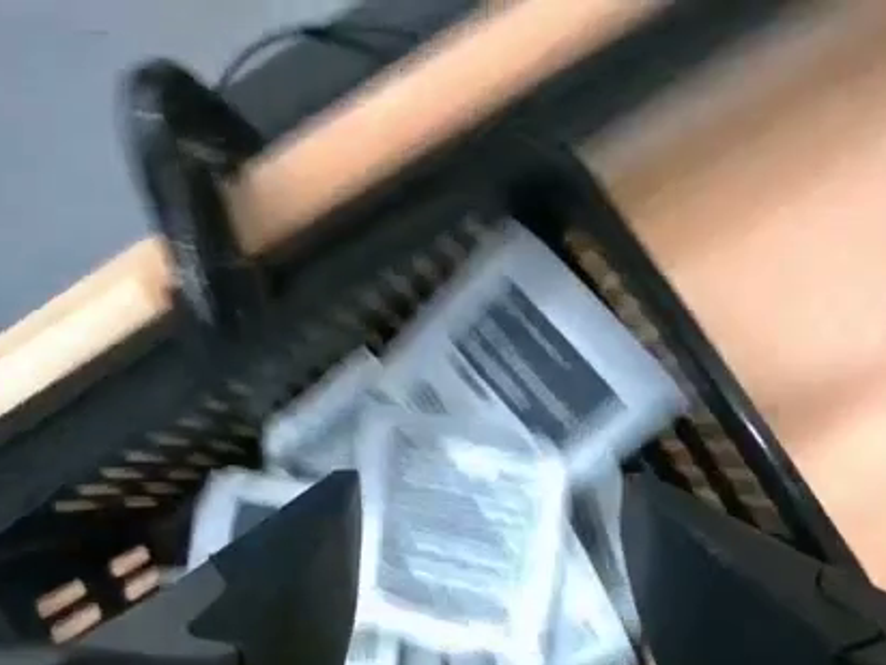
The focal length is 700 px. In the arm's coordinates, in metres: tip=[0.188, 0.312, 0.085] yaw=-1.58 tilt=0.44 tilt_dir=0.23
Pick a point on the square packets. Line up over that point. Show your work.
Square packets: pixel (456, 506)
Where the gripper would land: (508, 497)
Error right in the picture ~ -0.011 m
Error up in the picture ~ -0.002 m
Picture right, in the arm's axes = (cos(yaw), sin(yaw)) = (cos(-1.58), sin(-1.58)) = (-0.009, -1.000)
Picture up, in the arm's axes = (-sin(yaw), cos(yaw)) = (1.000, -0.009)
Move = error right * picture right + error up * picture up = -0.011 * (-0.009, -1.000) + (-0.002) * (1.000, -0.009) = (-0.002, 0.011) m
Target = tip + move = (0.188, 0.312) + (-0.002, 0.011) = (0.186, 0.323) m
Distance to move = sqrt((-0.002)**2 + 0.011**2) = 0.011 m
Lined up before moving (within 0.02 m)? 0.011 < 0.02, so yes
